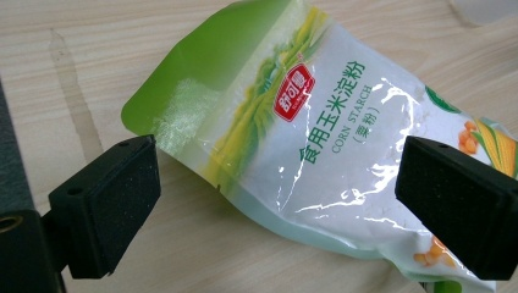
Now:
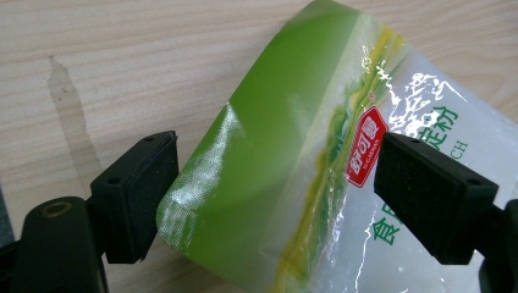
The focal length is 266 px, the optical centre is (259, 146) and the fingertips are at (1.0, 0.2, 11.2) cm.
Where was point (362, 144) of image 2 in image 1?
[291, 90]
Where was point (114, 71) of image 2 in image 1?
[100, 40]
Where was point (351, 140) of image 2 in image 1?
[279, 84]
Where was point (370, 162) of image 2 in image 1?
[298, 105]
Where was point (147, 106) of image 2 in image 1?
[125, 66]
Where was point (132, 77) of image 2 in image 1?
[114, 45]
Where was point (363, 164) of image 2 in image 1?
[292, 105]
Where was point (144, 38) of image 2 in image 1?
[124, 17]
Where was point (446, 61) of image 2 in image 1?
[376, 39]
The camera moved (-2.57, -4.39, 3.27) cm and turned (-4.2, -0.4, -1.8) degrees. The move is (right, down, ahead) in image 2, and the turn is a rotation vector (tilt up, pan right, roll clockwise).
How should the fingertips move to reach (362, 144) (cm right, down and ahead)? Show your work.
Match in image 1: (291, 90)
Lens distortion: small
Without the rotation = (291, 90) rotated by (4.2, 0.4, 1.8) degrees = (296, 70)
Disparity in y = 70 - 144 = -74 px
Pixels from centre = 70 - 146 = -76 px
Depth = (focal length * move down - pixels from centre * move ahead) / disparity = (266 * (-4.39) - (-76) * 3.27) / (-74) = (-1167.74 - (-248.52)) / (-74) = -919.22 / (-74) = 12.4 cm
Right of the camera = (x - centre x) * depth / focal length = (362 - 259) * 12.4 / 266 = 4.8 cm
Down from the camera = (y - centre y) * depth / focal length = (144 - 146) * 12.4 / 266 = -0.1 cm
Offset = (right, down, depth) - fingertips = (4.8, -0.1, 12.4) - (1.0, 0.2, 11.2) = (3.8, -0.3, 1.2) cm
Between the fingers? maybe
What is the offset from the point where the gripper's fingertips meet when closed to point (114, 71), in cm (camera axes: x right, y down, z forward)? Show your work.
Match in image 1: (100, 40)
Lens distortion: small
Without the rotation = (100, 40) rotated by (4.2, 0.4, 1.8) degrees = (101, 12)
Disparity in y = 12 - 71 = -59 px
Pixels from centre = 12 - 146 = -134 px
Depth = (focal length * move down - pixels from centre * move ahead) / disparity = (266 * (-4.39) - (-134) * 3.27) / (-59) = (-1167.74 - (-438.18)) / (-59) = -729.56 / (-59) = 12.4 cm
Right of the camera = (x - centre x) * depth / focal length = (114 - 259) * 12.4 / 266 = -6.8 cm
Down from the camera = (y - centre y) * depth / focal length = (71 - 146) * 12.4 / 266 = -3.5 cm
Offset = (right, down, depth) - fingertips = (-6.8, -3.5, 12.4) - (1.0, 0.2, 11.2) = (-7.8, -3.7, 1.2) cm
Between the fingers? no
